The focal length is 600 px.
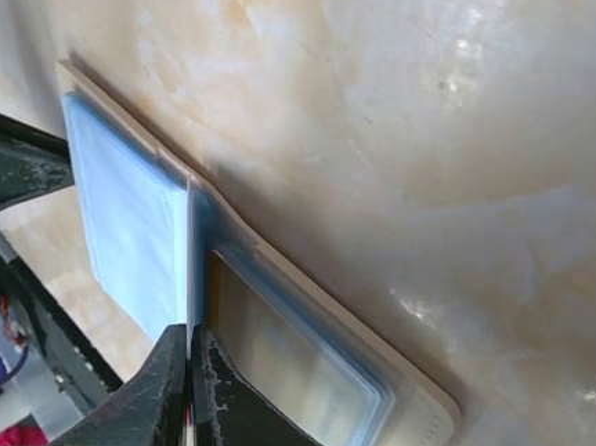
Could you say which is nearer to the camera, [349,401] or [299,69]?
[299,69]

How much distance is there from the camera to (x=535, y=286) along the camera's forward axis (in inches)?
3.82

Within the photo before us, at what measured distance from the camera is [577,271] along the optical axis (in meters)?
0.091

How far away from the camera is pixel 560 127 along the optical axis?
0.274ft

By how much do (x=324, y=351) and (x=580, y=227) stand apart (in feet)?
0.222

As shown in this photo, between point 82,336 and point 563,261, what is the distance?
38.1 cm

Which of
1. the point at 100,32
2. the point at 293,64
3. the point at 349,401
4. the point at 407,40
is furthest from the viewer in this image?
the point at 100,32

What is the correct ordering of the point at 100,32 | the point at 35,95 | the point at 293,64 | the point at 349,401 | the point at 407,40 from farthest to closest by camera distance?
the point at 35,95
the point at 100,32
the point at 349,401
the point at 293,64
the point at 407,40

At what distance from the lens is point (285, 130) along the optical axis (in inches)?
4.95

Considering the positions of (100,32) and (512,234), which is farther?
(100,32)

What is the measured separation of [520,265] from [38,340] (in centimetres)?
48.0

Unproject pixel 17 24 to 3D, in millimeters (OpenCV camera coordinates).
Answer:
(-107, -76, 217)

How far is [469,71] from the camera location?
0.090 m

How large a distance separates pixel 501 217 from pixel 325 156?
0.037 metres

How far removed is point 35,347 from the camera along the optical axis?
21.24 inches

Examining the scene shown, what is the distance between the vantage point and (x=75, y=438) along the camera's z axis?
7.4cm

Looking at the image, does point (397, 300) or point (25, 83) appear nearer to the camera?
point (397, 300)

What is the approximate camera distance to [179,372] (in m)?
0.107

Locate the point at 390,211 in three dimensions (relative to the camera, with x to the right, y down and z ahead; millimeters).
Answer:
(16, -2, 113)

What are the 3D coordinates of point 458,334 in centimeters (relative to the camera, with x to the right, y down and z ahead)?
(2.9, 2.1, 11.4)

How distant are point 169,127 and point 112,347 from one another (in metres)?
0.202

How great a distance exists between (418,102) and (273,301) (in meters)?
0.067

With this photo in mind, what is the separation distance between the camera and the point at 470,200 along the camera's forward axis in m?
0.099
